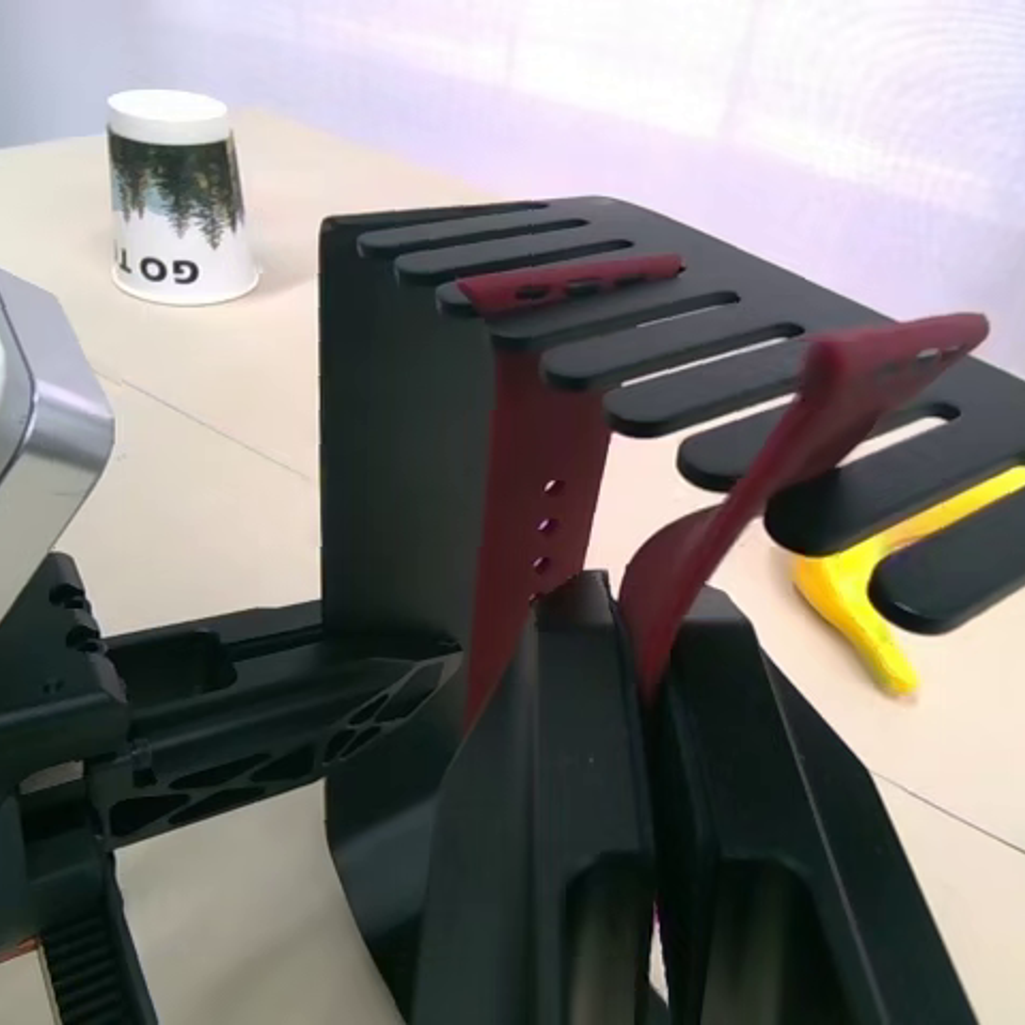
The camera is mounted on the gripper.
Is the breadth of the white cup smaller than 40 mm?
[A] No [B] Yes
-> [A]
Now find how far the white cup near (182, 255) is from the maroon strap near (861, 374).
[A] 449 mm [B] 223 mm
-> [A]
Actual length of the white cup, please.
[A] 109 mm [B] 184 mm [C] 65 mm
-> [A]
